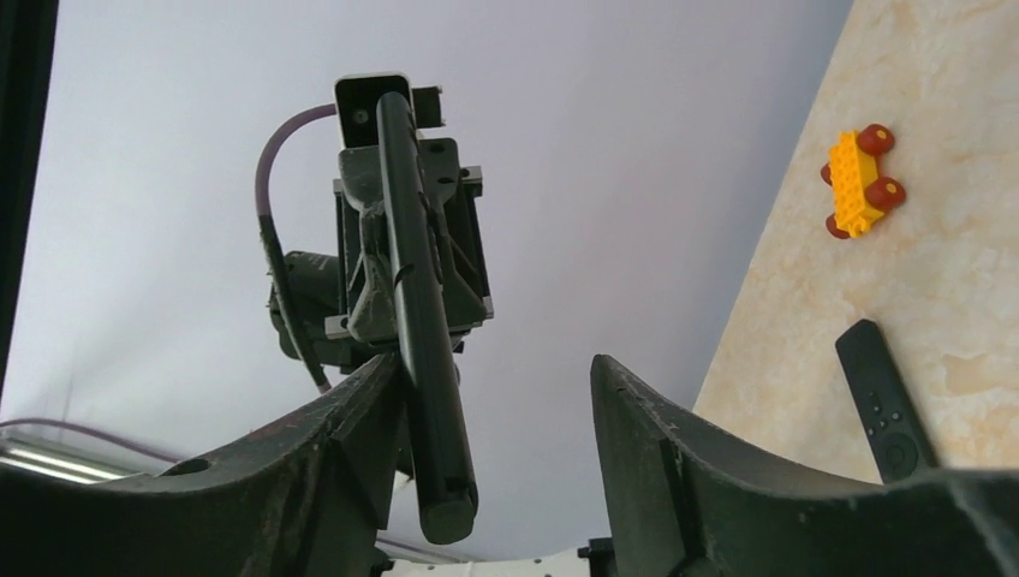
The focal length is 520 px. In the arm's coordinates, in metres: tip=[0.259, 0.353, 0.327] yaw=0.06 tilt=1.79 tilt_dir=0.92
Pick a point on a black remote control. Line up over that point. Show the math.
Black remote control: at (897, 438)
Where the gripper would land: right of the image
Error right in the image ~ -0.009 m
Error up in the image ~ 0.195 m
Image right, in the arm's axes = (cos(yaw), sin(yaw)) = (cos(0.06), sin(0.06)) = (0.998, 0.060)
Image up, in the arm's axes = (-sin(yaw), cos(yaw)) = (-0.060, 0.998)
Move = error right * image right + error up * image up = -0.009 * (0.998, 0.060) + 0.195 * (-0.060, 0.998) = (-0.021, 0.194) m
Goal = tip + move = (0.259, 0.353) + (-0.021, 0.194) = (0.238, 0.547) m
Distance to move = sqrt((-0.021)**2 + 0.194**2) = 0.195 m
Already lined up (within 0.02 m)? 0.195 >= 0.02, so no
